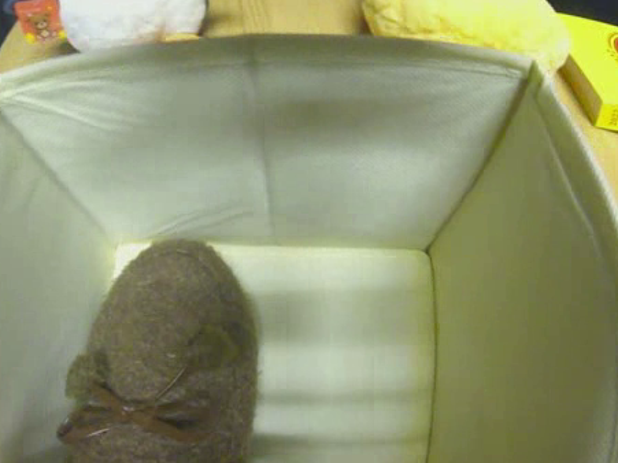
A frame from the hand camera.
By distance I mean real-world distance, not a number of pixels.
The direct distance between the point at [504, 145] and the point at [488, 137] works out to 0.3 in.
The point at [339, 310] sits 9.9 in from the camera.
From the lens, the point at [298, 304] is about 9.9 in away.
The range from the camera to the point at [309, 134] is 6.4 in.
